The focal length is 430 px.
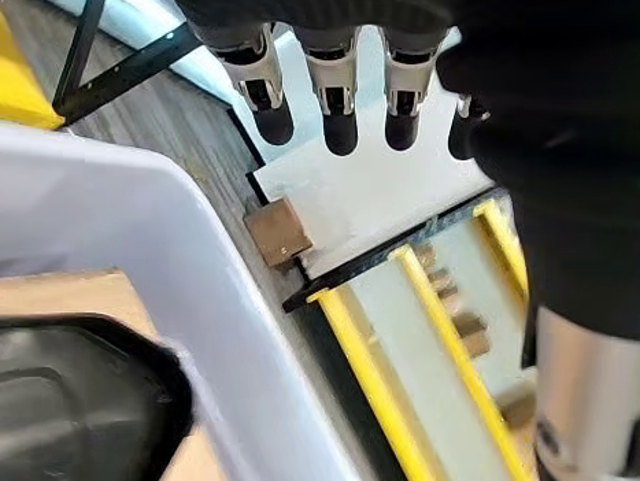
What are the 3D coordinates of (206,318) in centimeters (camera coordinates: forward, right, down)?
(34.1, -8.7, 6.1)

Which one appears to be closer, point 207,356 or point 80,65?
point 207,356

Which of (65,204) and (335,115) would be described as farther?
(65,204)

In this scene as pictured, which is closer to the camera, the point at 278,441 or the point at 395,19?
the point at 395,19

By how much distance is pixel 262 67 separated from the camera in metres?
0.143

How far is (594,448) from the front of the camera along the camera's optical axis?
7.0 centimetres

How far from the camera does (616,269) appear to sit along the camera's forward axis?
0.057 m

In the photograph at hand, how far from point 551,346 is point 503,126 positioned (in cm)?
3.9

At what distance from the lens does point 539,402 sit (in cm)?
7.9

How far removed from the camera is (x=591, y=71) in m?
0.049

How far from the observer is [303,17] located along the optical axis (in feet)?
0.291

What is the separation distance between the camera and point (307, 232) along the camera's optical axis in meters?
1.559

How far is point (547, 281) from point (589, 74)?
3.3 centimetres

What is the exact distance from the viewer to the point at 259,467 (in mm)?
330

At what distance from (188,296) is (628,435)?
316 mm

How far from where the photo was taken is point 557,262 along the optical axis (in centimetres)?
6.4

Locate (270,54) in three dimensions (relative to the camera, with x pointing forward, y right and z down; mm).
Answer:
(142, -15, -60)

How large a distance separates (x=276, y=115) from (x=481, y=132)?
0.370ft

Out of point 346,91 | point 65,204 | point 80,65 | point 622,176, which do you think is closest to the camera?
point 622,176

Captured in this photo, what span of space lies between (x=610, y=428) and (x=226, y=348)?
0.301 metres

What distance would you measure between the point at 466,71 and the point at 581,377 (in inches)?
2.07

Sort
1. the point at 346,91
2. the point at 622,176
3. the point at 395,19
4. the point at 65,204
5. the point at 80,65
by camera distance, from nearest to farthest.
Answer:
the point at 622,176 < the point at 395,19 < the point at 346,91 < the point at 65,204 < the point at 80,65

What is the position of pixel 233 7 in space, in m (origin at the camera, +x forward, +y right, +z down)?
(0.089, -0.017, -0.046)
